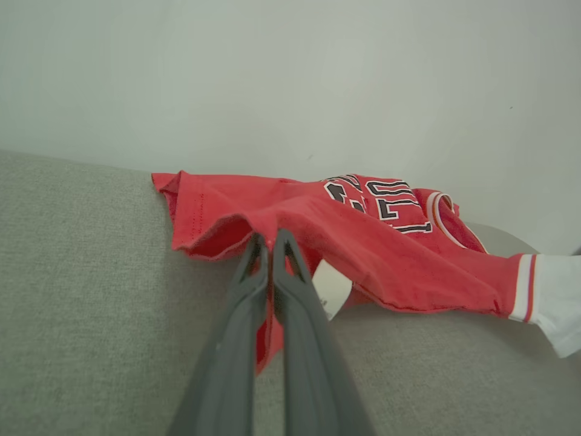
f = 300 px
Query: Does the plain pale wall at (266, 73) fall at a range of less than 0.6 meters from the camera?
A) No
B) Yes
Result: B
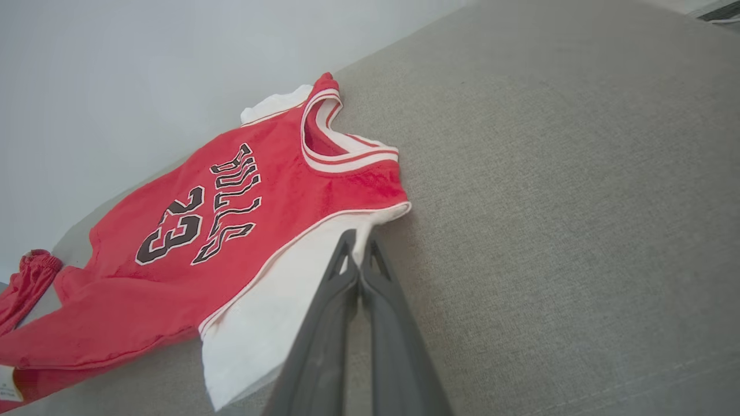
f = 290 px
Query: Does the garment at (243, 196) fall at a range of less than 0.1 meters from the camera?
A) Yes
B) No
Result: B
